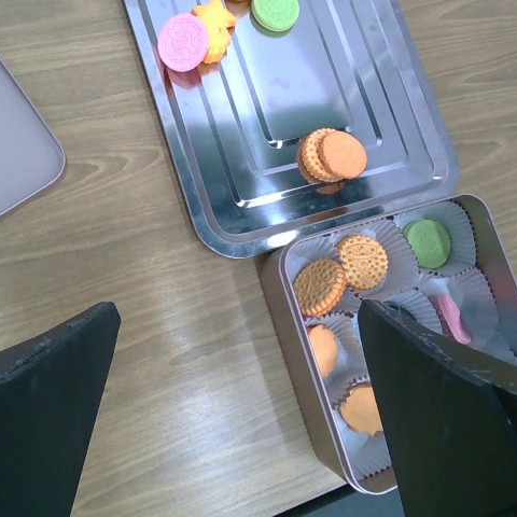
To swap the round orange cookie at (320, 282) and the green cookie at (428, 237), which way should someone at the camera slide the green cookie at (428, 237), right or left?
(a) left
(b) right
(a)
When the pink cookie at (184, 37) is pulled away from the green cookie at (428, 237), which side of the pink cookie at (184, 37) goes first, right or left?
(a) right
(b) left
(b)
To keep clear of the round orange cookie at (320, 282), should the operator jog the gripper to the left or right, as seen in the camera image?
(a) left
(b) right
(a)
